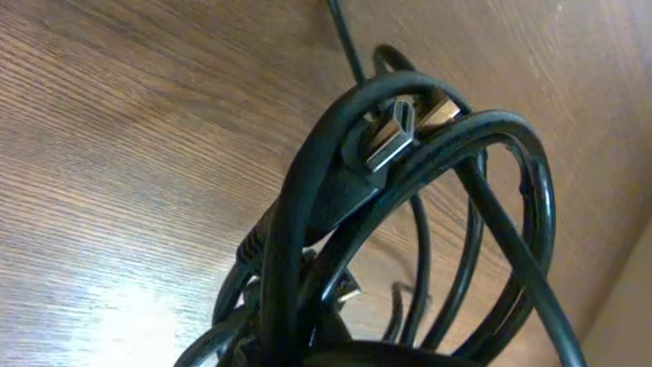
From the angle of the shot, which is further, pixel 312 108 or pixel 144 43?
pixel 312 108

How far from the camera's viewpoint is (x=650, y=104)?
63.6 centimetres

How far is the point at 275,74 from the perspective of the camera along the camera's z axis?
227mm

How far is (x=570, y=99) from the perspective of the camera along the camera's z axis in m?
0.46

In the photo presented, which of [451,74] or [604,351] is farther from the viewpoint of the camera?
[604,351]

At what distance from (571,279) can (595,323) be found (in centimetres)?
28.8

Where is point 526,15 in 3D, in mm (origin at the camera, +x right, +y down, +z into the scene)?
(163, -137, 356)

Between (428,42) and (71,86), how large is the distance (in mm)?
220

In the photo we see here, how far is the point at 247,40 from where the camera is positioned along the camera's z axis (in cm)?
21.0

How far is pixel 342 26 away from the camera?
0.793ft

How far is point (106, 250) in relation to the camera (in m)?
0.20

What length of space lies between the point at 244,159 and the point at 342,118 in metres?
0.14

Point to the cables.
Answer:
[436,198]

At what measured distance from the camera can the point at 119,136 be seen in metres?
0.19

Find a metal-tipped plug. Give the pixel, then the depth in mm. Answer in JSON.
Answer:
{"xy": [390, 144], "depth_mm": 102}

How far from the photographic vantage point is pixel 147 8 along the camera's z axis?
176mm

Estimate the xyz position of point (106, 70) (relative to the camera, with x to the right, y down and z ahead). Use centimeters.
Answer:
(-9.2, -4.7, 17.4)

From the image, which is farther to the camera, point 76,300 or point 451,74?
point 451,74

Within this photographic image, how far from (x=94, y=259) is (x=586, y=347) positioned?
97.8 cm
